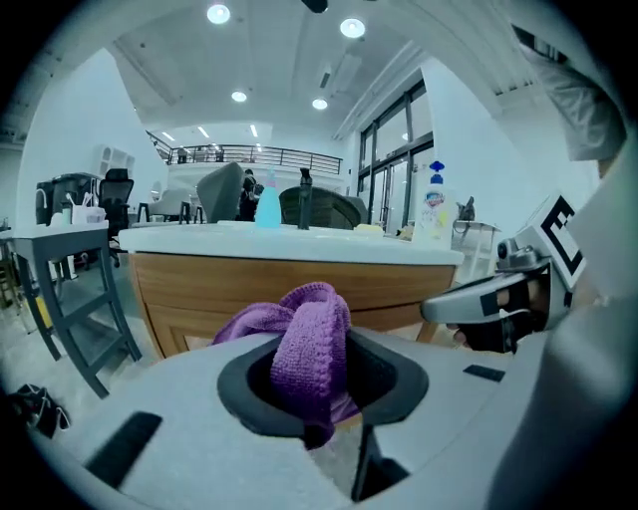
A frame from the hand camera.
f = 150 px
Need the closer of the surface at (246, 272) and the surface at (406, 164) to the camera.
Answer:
the surface at (246, 272)
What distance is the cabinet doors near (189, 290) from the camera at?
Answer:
approx. 0.15 meters
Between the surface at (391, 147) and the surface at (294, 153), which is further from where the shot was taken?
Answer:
the surface at (294, 153)
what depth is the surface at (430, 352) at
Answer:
approx. 0.05 meters
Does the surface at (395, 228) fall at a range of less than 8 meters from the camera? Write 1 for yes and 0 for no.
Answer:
1
